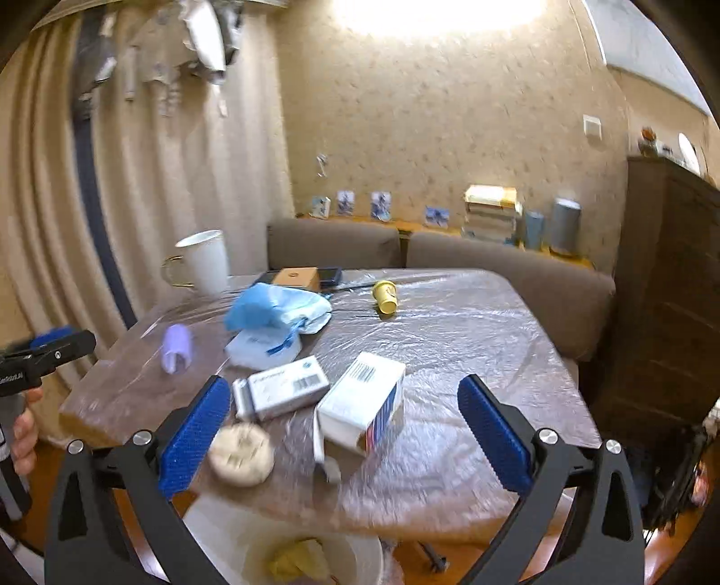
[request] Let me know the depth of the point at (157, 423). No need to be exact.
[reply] 216mm
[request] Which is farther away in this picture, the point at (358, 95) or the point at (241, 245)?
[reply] the point at (241, 245)
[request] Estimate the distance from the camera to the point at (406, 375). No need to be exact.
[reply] 267mm
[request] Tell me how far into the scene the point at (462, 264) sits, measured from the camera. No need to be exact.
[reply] 1036mm
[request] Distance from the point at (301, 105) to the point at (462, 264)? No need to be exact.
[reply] 1398mm
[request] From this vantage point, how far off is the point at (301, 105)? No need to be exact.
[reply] 1417mm
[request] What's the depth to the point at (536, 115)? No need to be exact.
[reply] 753mm
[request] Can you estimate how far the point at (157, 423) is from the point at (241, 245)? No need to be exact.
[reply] 1493mm
